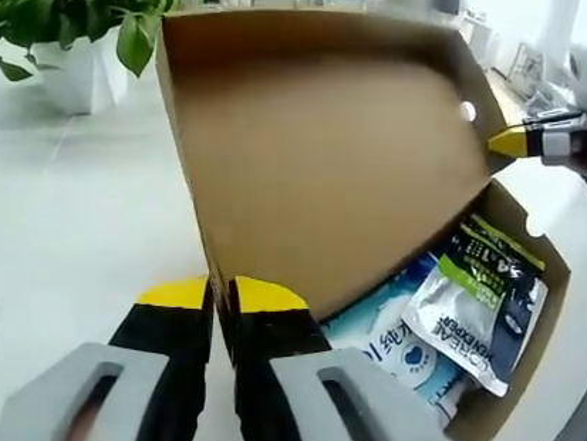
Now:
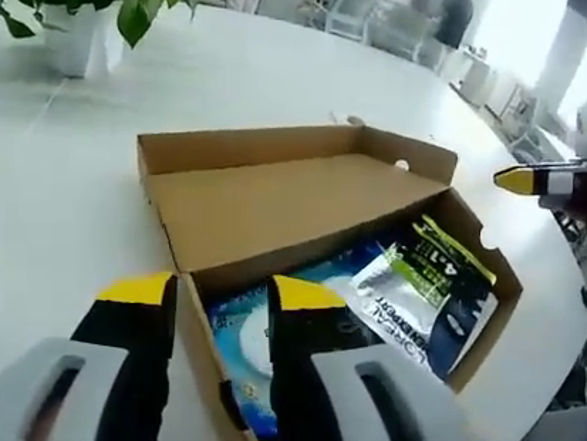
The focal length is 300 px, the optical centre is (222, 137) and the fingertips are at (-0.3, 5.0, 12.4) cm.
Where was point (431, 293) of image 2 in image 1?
[487, 296]
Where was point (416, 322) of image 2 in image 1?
[477, 331]
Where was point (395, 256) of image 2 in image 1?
[449, 264]
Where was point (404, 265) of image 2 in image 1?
[458, 271]
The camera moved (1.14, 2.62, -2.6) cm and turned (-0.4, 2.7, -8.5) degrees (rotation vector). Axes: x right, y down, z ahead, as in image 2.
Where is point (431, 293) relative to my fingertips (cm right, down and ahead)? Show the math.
In image 1: (487, 296)
Lens distortion: too large to triangulate
Estimated depth ≈ 17.6 cm
Right of the camera ≈ 17.1 cm
Down from the camera ≈ 12.7 cm
Offset = (right, down, depth) - fingertips = (17.1, 12.7, 17.6) - (-0.3, 5.0, 12.4) = (17.4, 7.7, 5.2) cm
If I closed now, would that point be between the fingertips? no
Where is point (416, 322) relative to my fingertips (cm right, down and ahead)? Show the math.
In image 1: (477, 331)
Lens distortion: too large to triangulate
Estimated depth ≈ 15.5 cm
Right of the camera ≈ 14.3 cm
Down from the camera ≈ 13.7 cm
Offset = (right, down, depth) - fingertips = (14.3, 13.7, 15.5) - (-0.3, 5.0, 12.4) = (14.6, 8.7, 3.1) cm
If I closed now, would that point be between the fingertips? no
